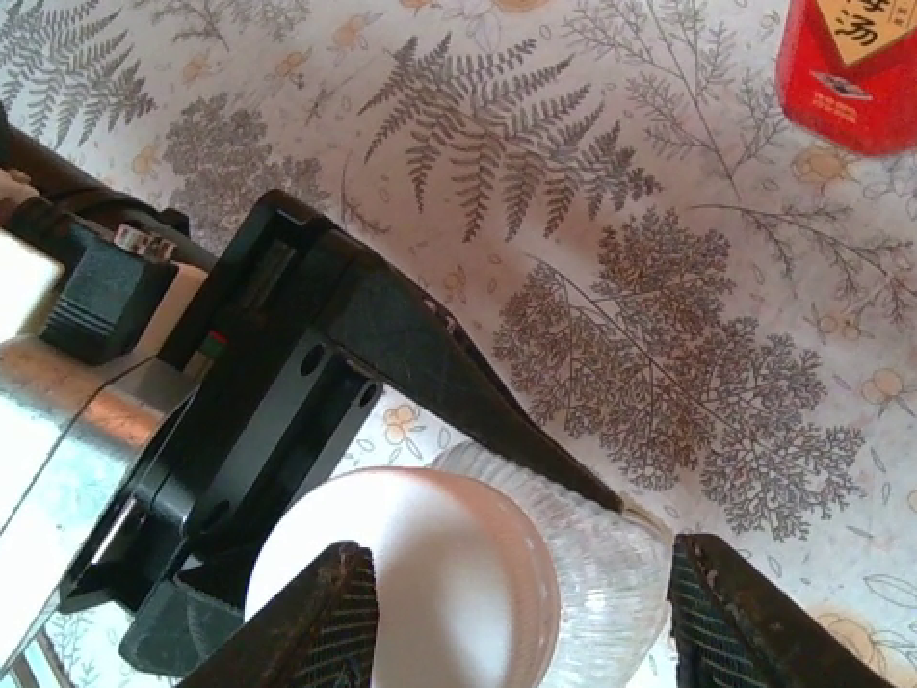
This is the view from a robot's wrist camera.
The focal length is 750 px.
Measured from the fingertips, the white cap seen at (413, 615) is 1.6 centimeters away.
